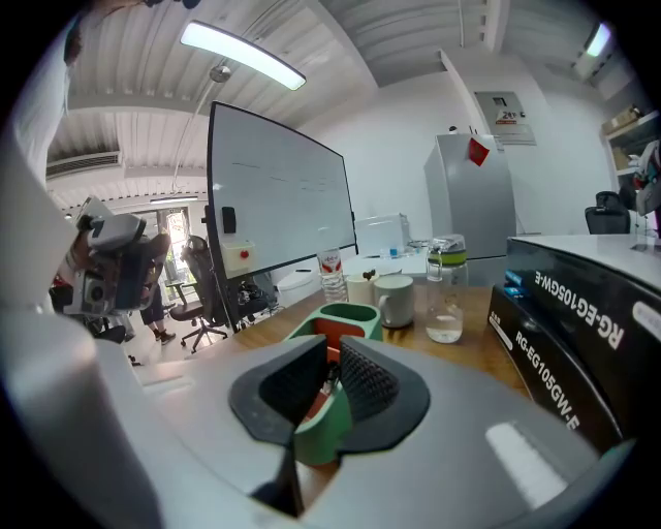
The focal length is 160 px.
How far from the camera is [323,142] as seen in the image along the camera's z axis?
1.910 m

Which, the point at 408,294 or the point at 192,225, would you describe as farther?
the point at 192,225

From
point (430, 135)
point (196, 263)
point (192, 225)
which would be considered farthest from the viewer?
point (192, 225)

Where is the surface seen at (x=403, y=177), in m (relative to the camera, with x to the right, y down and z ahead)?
(0.758, -0.903, 1.471)

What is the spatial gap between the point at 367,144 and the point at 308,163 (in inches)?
42.94

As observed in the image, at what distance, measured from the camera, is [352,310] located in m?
0.232

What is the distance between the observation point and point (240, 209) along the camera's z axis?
0.640 metres

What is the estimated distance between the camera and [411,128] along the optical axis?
1283mm

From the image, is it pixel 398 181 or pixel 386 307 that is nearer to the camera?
pixel 386 307

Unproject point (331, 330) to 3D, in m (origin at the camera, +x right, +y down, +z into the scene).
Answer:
(-0.002, 0.093, 0.200)

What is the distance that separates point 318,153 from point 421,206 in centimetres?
112.1

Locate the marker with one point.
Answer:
(328,379)

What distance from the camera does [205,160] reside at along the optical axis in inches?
102.13

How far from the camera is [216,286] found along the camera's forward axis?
3.756 feet

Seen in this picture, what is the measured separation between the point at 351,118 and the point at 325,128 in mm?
419

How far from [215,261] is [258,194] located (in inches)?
15.47

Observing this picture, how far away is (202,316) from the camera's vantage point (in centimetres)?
146.6

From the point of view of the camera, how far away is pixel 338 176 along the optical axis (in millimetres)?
1331
